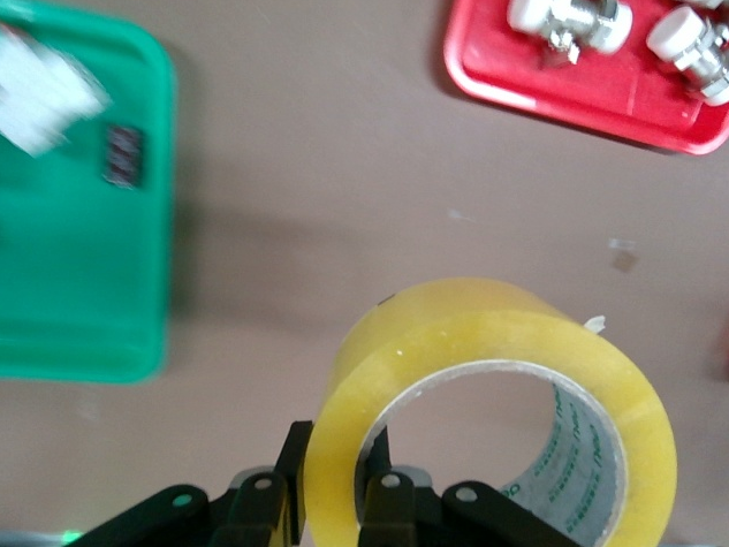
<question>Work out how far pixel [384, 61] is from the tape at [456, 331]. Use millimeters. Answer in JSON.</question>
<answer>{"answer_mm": 367}</answer>
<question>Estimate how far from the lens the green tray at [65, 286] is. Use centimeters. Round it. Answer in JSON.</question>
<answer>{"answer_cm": 44}</answer>
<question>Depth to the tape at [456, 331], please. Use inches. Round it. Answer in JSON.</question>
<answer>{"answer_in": 5}</answer>
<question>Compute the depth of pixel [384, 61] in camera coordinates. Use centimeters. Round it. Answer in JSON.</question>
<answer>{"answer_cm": 42}</answer>
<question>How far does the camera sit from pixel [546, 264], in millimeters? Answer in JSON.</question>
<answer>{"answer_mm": 527}</answer>
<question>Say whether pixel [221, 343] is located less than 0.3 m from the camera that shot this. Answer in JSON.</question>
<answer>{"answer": false}</answer>
